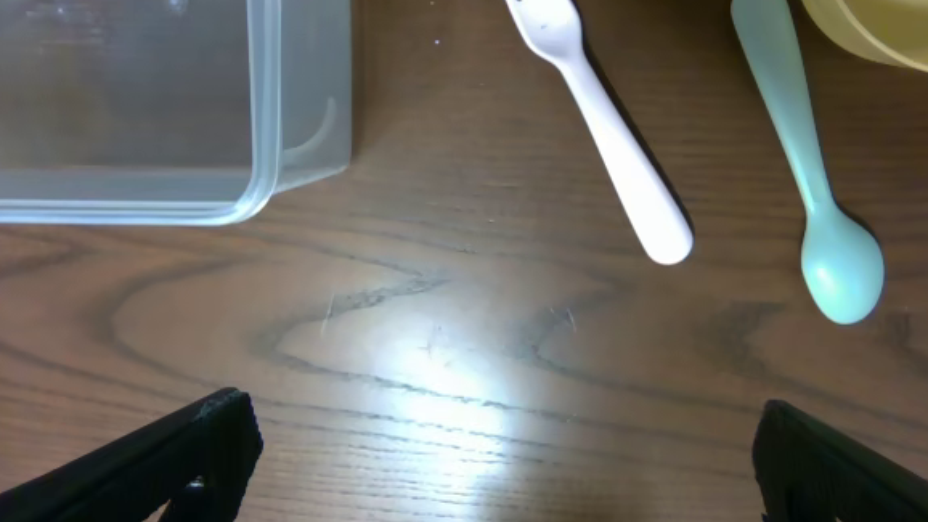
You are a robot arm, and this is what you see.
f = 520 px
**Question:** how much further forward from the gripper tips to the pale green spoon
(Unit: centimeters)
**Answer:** Around 13.7 centimeters.

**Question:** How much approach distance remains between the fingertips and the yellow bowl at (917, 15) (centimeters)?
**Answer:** Around 16.4 centimeters.

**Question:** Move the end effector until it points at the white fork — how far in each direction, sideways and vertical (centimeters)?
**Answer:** Right 1.9 centimeters, then up 7.1 centimeters.

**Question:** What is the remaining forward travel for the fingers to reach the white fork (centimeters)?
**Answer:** Around 17.8 centimeters.

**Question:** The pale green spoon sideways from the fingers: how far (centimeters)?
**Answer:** Right 15.3 centimeters.

